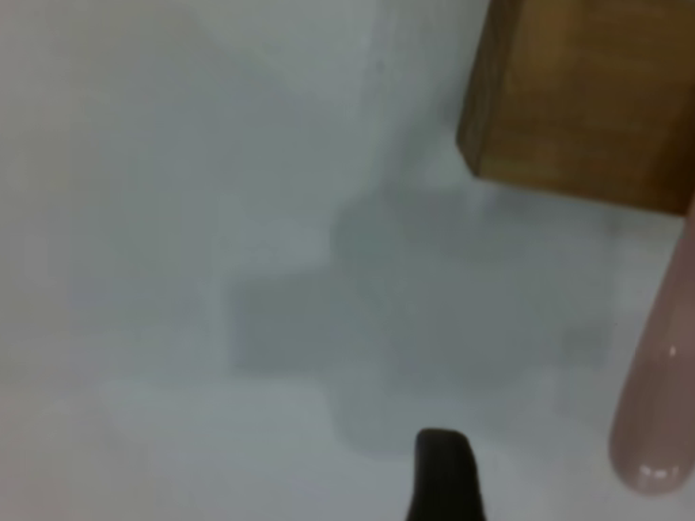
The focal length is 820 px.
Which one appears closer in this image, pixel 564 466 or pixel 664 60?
pixel 664 60

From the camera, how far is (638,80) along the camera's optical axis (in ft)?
0.452

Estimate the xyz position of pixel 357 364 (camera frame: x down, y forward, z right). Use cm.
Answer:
(2.3, 18.4, 0.2)

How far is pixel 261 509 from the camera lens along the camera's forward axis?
19.5 cm

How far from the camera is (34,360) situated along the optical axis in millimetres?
184

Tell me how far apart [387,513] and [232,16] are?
0.117m

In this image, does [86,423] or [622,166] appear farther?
[86,423]

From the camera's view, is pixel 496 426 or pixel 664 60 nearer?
pixel 664 60

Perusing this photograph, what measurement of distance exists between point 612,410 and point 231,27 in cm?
11.7

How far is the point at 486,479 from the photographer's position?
193 mm

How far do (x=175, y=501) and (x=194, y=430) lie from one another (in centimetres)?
1.9

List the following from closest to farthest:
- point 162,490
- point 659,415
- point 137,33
1. point 659,415
2. point 137,33
3. point 162,490

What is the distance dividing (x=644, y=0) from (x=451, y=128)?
0.148ft

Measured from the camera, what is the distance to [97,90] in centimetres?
16.6

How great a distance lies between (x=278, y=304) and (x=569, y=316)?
0.063 m

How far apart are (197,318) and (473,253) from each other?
6.1cm

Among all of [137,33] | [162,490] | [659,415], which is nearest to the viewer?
[659,415]

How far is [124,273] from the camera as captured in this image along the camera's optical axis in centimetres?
17.8

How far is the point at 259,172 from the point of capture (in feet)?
0.561

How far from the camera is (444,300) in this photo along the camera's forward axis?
0.179 m

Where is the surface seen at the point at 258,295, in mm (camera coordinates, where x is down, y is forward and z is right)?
(8, 179, -19)

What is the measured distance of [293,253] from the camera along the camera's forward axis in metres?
0.176

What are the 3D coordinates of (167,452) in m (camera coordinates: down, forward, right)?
(0.045, 0.191, -0.042)
